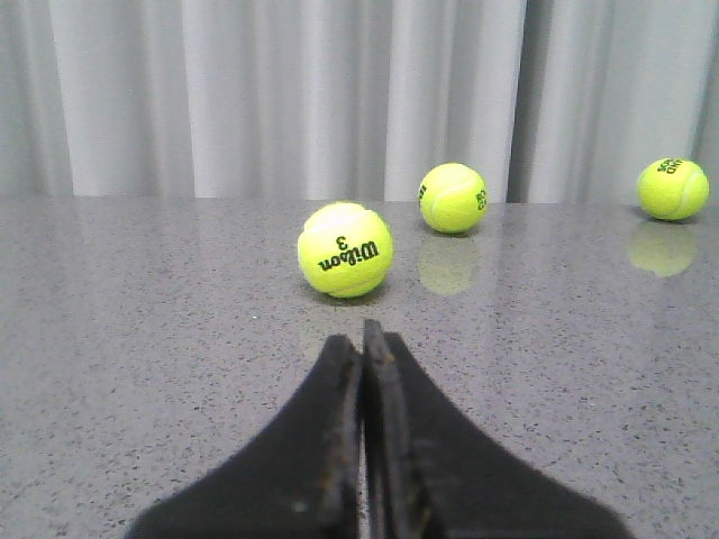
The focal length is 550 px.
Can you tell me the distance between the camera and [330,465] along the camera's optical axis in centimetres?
6.8

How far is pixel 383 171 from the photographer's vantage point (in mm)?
680

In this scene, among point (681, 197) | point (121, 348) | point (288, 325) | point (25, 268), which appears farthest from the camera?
point (681, 197)

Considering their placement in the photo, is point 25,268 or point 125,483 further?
point 25,268

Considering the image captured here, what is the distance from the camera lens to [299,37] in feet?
2.026

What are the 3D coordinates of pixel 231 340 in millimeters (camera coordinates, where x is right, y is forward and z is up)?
(-78, 337, -59)

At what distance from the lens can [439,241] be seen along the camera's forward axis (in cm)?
52.6

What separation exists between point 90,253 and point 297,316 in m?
0.226

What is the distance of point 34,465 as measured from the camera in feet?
0.770

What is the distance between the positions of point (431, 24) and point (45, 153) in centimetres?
48.4

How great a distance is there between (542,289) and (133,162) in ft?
1.652

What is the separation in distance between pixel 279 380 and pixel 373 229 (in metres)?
0.127

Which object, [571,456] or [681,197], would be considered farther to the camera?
[681,197]

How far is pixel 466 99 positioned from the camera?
25.58 inches

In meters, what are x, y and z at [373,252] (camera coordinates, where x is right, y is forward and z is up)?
(0.009, 0.372, -0.005)

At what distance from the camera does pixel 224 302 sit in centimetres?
38.9

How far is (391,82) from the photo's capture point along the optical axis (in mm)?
634

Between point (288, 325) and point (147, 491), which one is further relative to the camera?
point (288, 325)

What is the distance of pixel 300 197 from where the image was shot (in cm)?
68.1

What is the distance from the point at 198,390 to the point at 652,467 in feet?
0.710

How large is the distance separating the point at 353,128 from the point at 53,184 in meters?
0.376

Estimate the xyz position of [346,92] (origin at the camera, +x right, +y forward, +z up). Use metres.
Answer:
(-0.016, 0.646, 0.178)

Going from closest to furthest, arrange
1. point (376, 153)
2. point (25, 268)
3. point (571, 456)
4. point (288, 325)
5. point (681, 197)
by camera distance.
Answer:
point (571, 456) → point (288, 325) → point (25, 268) → point (681, 197) → point (376, 153)
